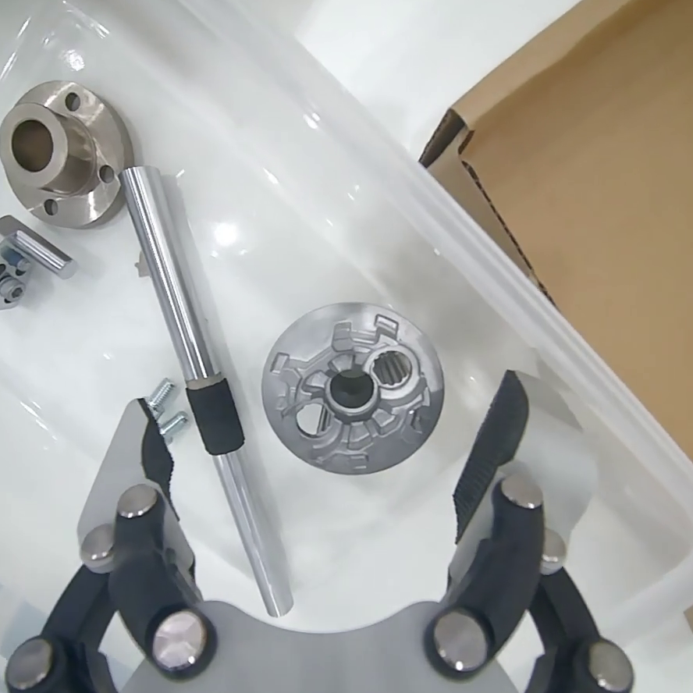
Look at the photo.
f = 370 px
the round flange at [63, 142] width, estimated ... 5 centimeters
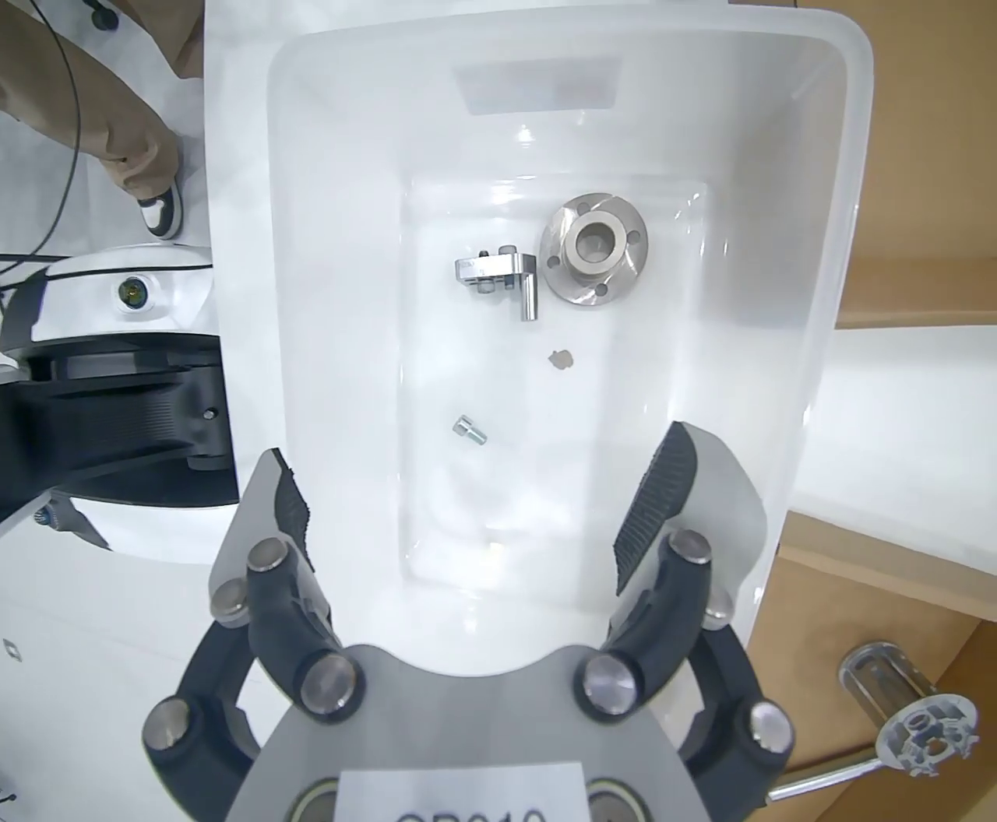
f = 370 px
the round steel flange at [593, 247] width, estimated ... 6 centimeters
